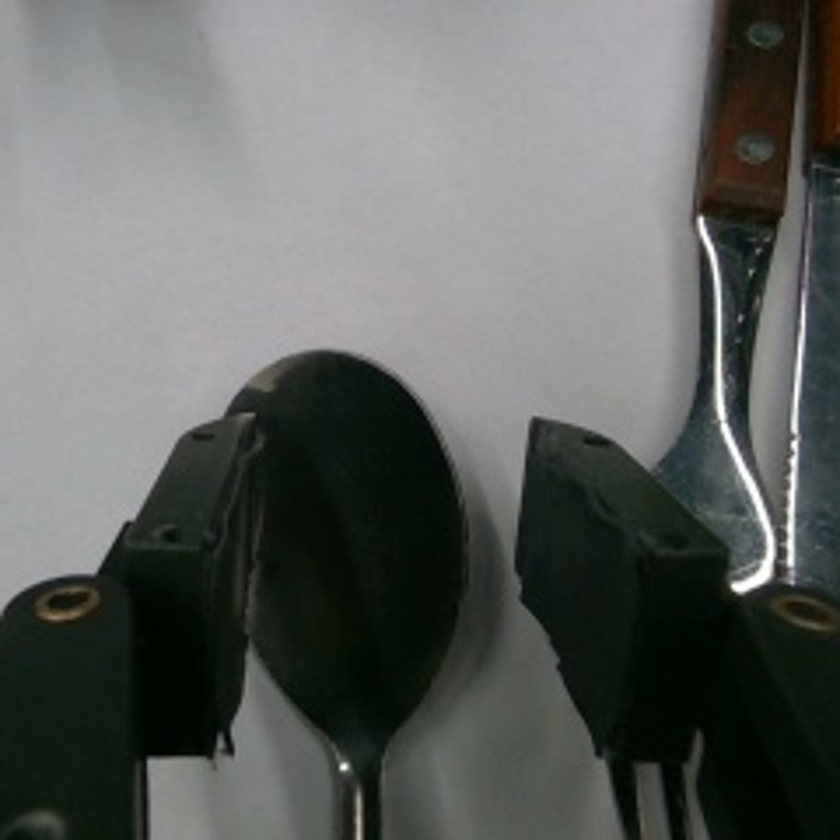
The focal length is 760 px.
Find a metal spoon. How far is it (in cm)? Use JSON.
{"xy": [358, 579], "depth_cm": 8.6}
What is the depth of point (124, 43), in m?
0.159
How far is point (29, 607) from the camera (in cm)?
6.5
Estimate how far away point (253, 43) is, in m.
0.157
